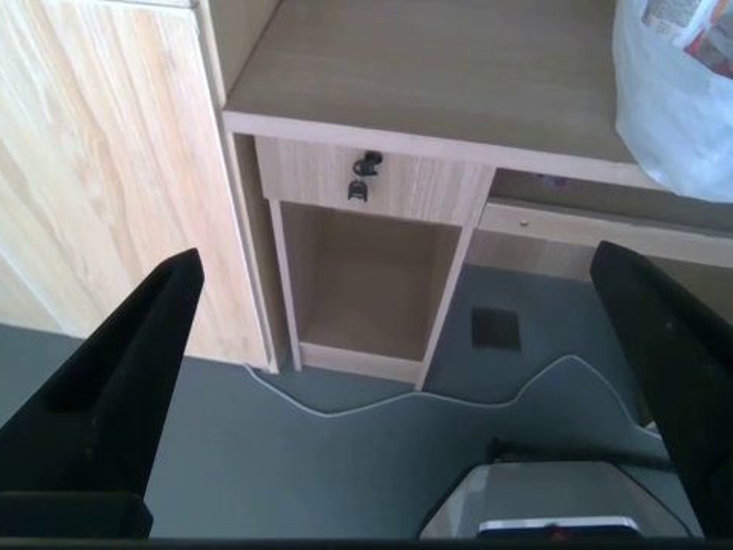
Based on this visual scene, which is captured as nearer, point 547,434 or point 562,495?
point 562,495

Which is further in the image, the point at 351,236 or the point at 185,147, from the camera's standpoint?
the point at 351,236

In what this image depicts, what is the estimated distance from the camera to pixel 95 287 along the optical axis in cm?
91.7

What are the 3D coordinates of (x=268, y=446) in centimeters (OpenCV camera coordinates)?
(-20.9, 36.7, 104.5)

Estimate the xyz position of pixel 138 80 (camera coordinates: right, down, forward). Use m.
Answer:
(-0.255, -0.217, 0.550)

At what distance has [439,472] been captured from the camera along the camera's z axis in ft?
3.390

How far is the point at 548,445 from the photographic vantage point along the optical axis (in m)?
1.081

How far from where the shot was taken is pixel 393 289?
1161 millimetres

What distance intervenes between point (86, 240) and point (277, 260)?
31.5 cm

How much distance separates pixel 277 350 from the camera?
41.23 inches

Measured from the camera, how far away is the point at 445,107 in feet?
1.949

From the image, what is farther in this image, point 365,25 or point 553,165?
point 365,25

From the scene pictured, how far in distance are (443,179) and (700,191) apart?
0.874 ft

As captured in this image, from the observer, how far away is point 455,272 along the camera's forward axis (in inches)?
30.84

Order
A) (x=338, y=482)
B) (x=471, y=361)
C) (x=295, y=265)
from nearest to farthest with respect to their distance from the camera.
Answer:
1. (x=295, y=265)
2. (x=338, y=482)
3. (x=471, y=361)

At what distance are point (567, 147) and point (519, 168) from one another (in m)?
0.054

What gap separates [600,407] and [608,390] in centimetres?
5.1

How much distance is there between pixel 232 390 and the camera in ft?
3.673

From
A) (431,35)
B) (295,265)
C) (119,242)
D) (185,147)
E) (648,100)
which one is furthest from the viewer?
(295,265)

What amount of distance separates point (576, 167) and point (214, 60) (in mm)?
413

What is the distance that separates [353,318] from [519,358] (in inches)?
16.44

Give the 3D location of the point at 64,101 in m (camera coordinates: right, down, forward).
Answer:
(-0.362, -0.208, 0.585)

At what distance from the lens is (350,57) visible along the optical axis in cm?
65.0
